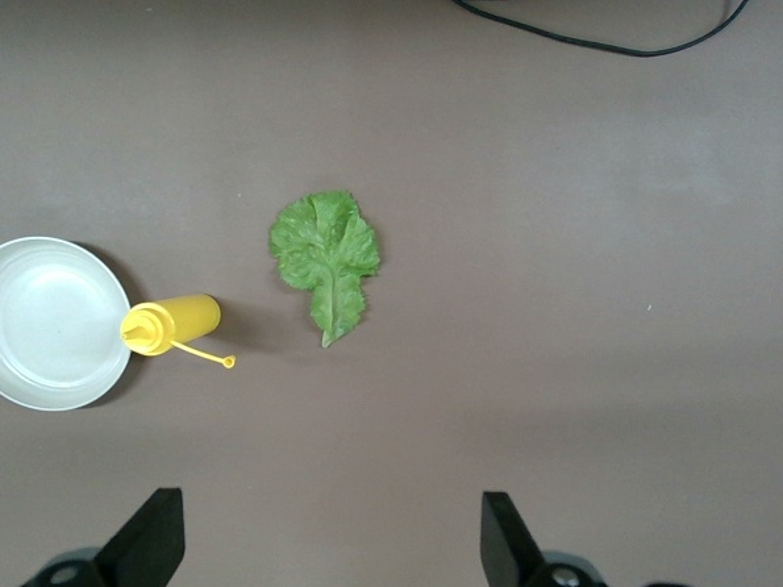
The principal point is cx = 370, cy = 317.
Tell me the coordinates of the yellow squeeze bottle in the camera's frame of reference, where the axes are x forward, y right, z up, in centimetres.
(44.0, -18.4, -0.7)
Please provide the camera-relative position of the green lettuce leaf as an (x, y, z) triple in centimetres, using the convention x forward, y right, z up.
(56.3, -5.1, 7.6)
